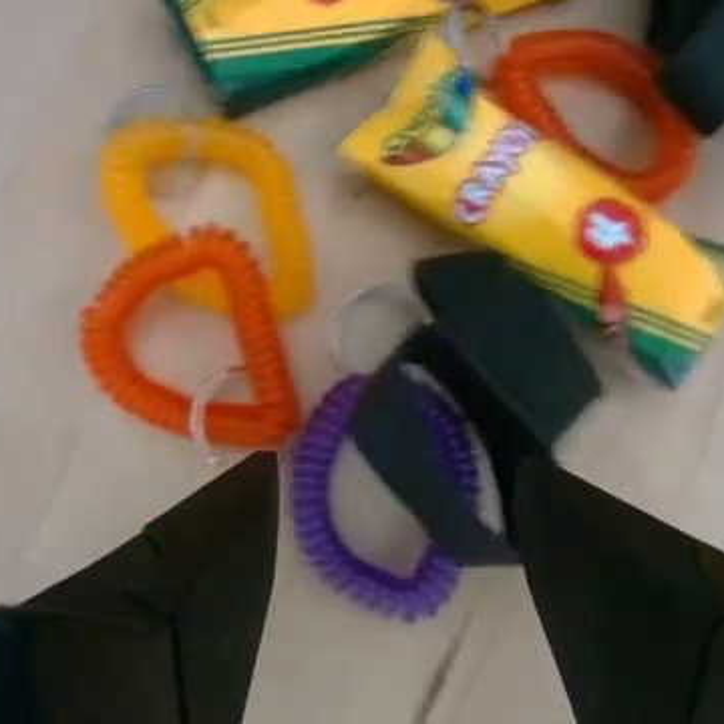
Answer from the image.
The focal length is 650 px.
**Question:** How distant is the yellow packet at (650, 282) from the gripper fingertips (inches)? Round it. Just the number.
**Answer:** 3

